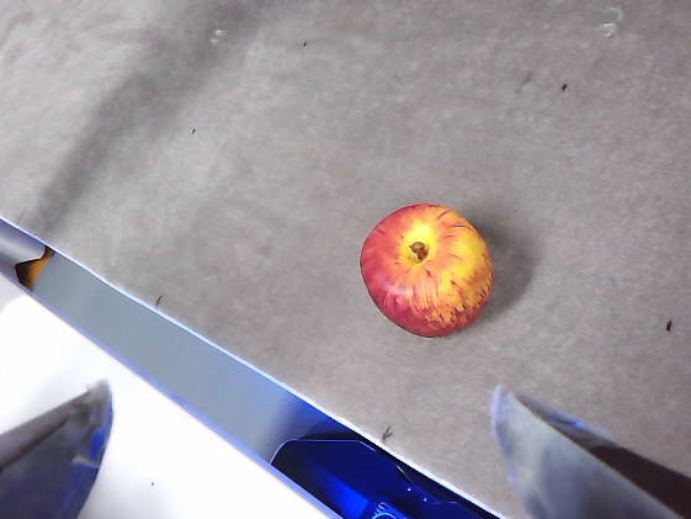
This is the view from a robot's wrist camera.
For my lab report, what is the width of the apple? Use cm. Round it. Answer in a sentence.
It's about 8 centimetres across.
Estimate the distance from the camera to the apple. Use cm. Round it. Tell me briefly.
About 29 centimetres.
